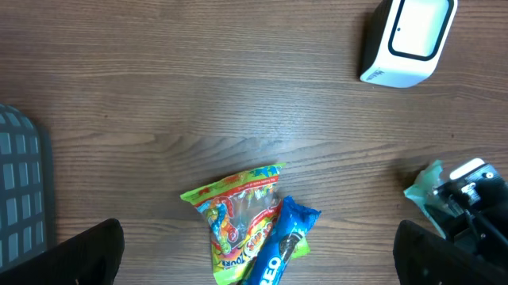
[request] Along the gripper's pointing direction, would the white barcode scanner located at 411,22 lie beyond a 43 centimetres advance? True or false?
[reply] False.
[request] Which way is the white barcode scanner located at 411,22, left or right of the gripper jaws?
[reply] Right.
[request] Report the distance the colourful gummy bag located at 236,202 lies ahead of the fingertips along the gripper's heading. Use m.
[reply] 0.192 metres.
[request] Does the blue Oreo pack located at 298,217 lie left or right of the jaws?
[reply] Right.
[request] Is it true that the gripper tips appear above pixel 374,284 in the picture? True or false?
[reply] True.
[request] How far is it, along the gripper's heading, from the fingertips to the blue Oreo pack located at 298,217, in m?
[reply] 0.193 metres.
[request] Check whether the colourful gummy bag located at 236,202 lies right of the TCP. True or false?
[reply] False.
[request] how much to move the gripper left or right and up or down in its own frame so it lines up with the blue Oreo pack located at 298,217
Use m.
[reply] Right 0.058 metres; down 0.166 metres.
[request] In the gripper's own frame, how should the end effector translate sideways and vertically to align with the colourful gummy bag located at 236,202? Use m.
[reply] Left 0.023 metres; down 0.140 metres.
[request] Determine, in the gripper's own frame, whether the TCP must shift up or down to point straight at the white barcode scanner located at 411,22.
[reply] Up.
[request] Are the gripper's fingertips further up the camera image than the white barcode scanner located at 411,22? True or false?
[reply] False.
